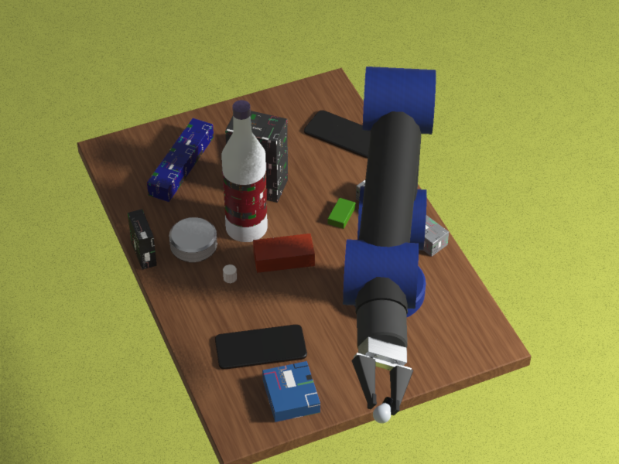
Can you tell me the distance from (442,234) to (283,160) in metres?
0.323

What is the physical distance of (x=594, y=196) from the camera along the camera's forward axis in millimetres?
4018

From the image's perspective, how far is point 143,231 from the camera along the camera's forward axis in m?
2.585

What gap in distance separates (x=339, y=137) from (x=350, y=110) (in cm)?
8.6

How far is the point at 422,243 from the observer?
7.939ft

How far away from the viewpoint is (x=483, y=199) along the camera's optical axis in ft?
13.147

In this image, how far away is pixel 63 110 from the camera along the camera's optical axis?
4.238 metres

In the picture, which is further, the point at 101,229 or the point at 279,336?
the point at 101,229

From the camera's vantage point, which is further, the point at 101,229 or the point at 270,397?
the point at 101,229

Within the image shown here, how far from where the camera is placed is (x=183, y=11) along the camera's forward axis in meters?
4.538

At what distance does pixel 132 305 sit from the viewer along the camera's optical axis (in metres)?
3.755

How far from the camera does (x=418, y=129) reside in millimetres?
2300

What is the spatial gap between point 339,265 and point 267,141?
0.256 meters

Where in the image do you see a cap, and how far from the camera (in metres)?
(230, 274), 2.595 metres

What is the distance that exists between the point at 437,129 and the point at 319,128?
1.374 m

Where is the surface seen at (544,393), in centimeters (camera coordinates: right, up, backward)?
(56.9, -39.1, -357.6)

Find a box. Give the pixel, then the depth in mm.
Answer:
[141, 239], 2574 mm

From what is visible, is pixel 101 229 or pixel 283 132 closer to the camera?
pixel 283 132

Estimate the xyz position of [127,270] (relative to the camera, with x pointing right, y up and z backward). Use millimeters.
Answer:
(-473, -100, -3835)
